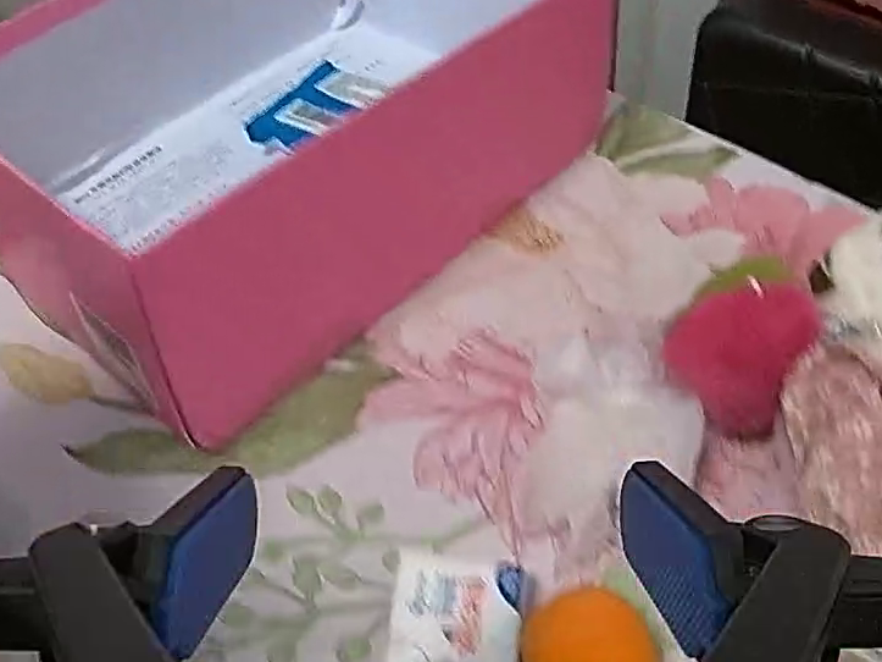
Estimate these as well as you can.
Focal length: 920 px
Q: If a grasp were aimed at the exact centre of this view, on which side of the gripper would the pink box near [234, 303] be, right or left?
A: Left.
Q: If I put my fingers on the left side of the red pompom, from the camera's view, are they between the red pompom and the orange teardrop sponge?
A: Yes.
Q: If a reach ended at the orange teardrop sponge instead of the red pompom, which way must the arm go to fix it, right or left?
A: Right.
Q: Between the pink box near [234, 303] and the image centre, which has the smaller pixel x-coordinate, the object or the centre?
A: The object.
